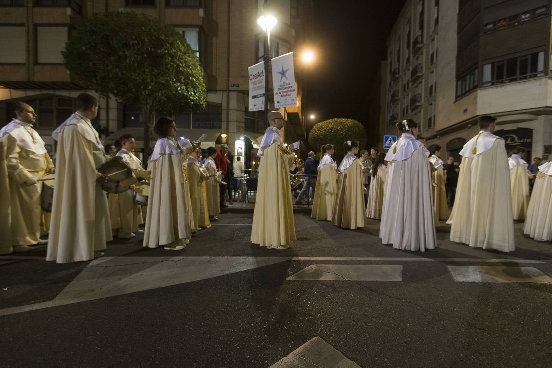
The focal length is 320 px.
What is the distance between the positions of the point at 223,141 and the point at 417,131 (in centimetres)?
1580

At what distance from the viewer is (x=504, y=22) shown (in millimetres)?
19766

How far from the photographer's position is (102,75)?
51.7 feet

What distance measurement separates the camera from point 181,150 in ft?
17.6

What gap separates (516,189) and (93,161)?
38.0ft

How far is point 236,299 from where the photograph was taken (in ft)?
10.5

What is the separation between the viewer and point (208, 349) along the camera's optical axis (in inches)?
90.1

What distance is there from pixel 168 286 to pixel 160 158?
2.36 m

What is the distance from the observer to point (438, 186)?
921cm

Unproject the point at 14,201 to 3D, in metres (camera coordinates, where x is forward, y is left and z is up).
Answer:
(5.05, 4.19, -0.28)

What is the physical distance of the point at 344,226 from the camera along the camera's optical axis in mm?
7609

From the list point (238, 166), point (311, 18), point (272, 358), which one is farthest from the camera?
point (311, 18)

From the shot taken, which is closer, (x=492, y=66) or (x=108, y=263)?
(x=108, y=263)

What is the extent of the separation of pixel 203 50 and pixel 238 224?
1807 cm

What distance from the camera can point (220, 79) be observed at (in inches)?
906

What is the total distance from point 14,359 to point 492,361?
3.29 metres

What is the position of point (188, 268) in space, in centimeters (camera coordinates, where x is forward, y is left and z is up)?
(427, 119, -114)

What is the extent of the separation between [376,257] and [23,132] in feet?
19.8

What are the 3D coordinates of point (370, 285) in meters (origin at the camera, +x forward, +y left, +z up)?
(3.61, -1.08, -1.16)

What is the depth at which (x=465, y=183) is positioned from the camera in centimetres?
577

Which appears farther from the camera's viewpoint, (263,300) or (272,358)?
(263,300)

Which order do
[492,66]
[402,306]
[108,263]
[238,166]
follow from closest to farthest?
[402,306], [108,263], [238,166], [492,66]

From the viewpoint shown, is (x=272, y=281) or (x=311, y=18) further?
(x=311, y=18)
